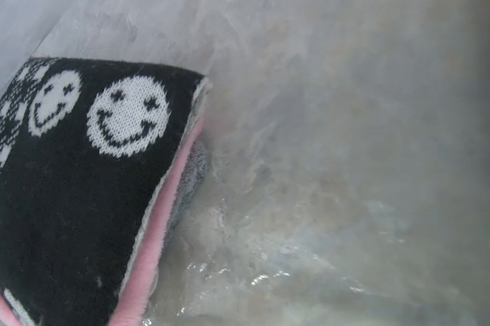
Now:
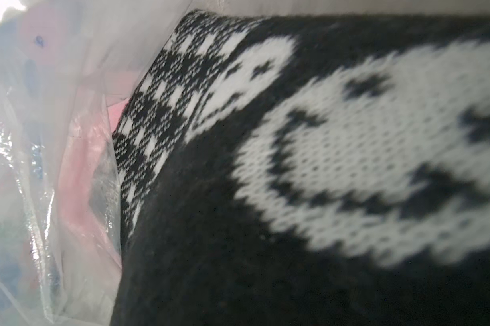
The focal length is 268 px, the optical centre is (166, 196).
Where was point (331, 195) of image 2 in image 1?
moved
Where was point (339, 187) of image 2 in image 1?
moved
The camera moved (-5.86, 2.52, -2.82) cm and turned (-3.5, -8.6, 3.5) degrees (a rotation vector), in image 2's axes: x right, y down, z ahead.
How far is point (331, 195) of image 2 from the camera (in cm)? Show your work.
Same point in image 1: it moved, so can't triangulate
Estimated depth ≈ 6.1 cm
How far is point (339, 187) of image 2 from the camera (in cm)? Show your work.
Same point in image 1: it moved, so can't triangulate
Estimated depth ≈ 6.1 cm
